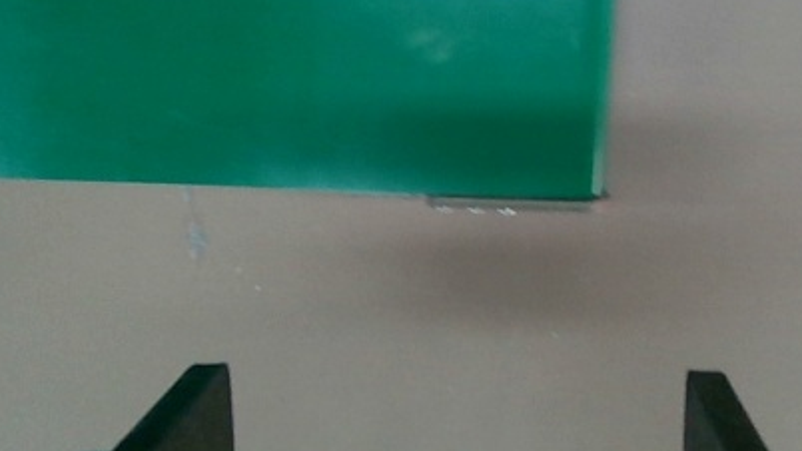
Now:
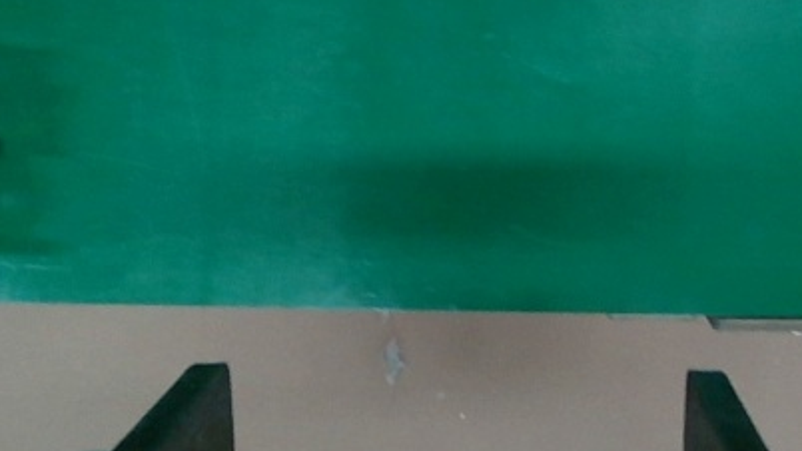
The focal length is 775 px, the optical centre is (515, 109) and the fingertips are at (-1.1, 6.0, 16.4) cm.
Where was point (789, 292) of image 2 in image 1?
[492, 176]
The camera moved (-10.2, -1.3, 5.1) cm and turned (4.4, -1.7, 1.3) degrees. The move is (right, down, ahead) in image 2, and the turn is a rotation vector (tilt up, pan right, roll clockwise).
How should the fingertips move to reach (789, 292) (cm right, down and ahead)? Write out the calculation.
Same point in image 1: (492, 176)
Lens distortion: small
With the camera's turn undone = (492, 176) rotated by (-4.4, 1.7, -1.3) degrees = (517, 237)
Disparity in x = 517 − 789 = -272 px
Pixels from centre = 517 − 515 = 2 px
Depth = (focal length × move right − pixels from centre × move ahead) ÷ disparity = (775 × (-10.2) − 2 × 5.1) ÷ (-272) = (-7905 − 10.2) ÷ (-272) = -7915.2 ÷ (-272) = 29.1 cm
Right of the camera = (x − centre x) × depth ÷ focal length = (789 − 515) × 29.1 ÷ 775 = 10.3 cm
Down from the camera = (y − centre y) × depth ÷ focal length = (292 − 109) × 29.1 ÷ 775 = 6.9 cm
From the fingertips = (right, down, depth) − fingertips = (10.3, 6.9, 29.1) − (-1.1, 6.0, 16.4) = (11.4, 0.9, 12.7) cm
Would closing now pinch that exact spot? no
